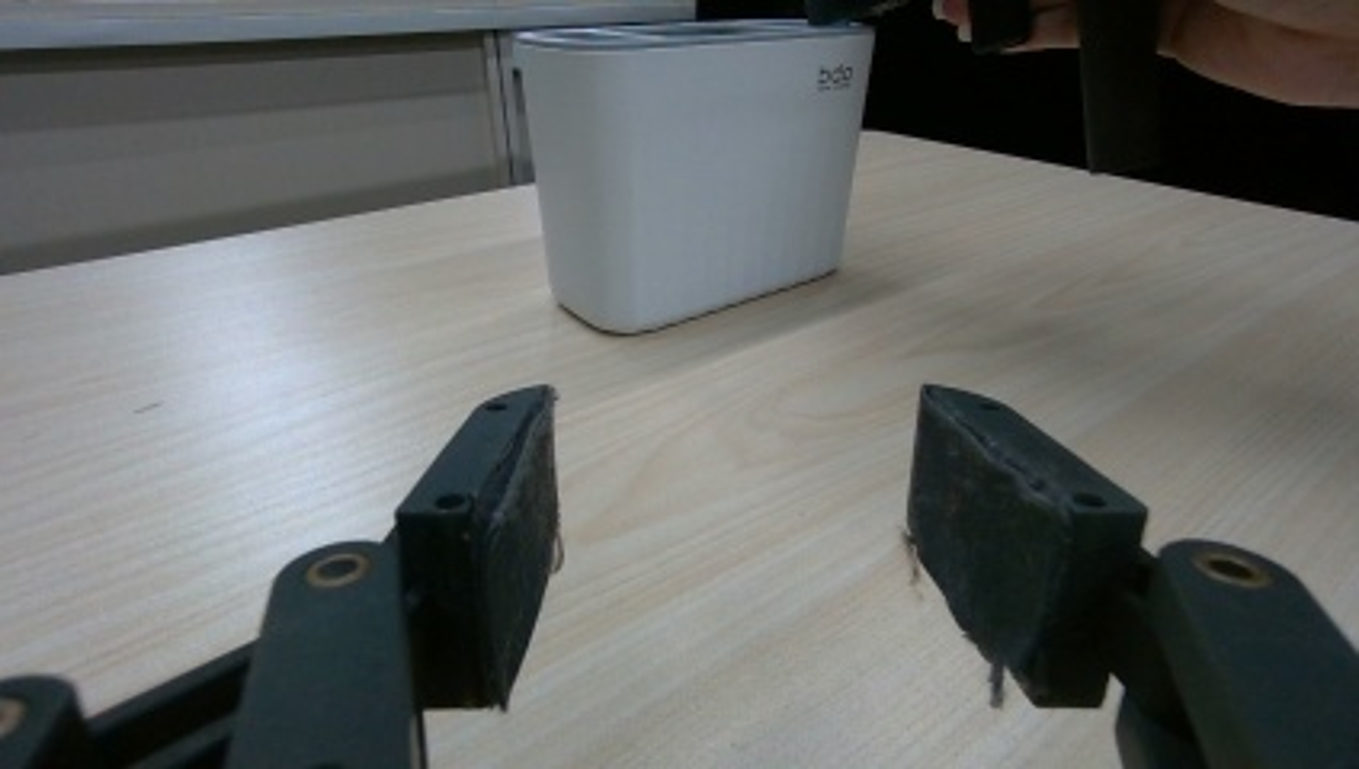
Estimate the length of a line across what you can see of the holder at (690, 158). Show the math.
True size ≈ 14.3 cm
Edges: (536, 184), (853, 169)
Size in pixels = √((853 − 536)² + (184 − 169)²) = 317 px
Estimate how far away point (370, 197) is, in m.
1.528
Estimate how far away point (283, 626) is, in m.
0.060
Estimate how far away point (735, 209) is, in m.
0.291
